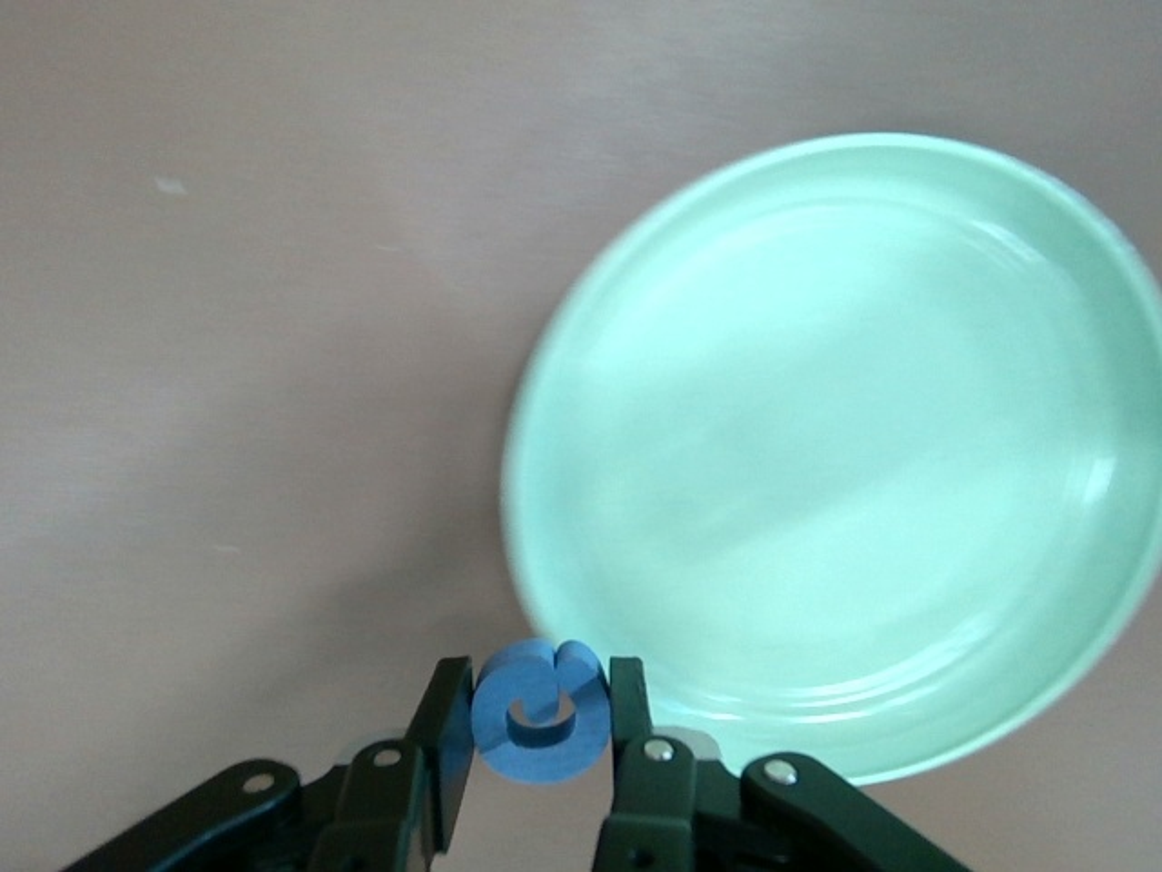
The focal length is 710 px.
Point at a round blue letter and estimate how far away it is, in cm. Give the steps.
Position in the image: (536, 718)
Opposite edges: (541, 640), (541, 783)
Size in pixels = 783 - 640 = 143 px
Actual size ≈ 3.1 cm
Depth = focal length × actual size / size in pixels = 710 × 3.1 / 143 = 15.4 cm
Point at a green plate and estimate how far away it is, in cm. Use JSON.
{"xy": [856, 455], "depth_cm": 22.3}
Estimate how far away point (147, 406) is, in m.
0.213
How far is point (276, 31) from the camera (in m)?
0.191
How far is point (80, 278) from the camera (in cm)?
20.4
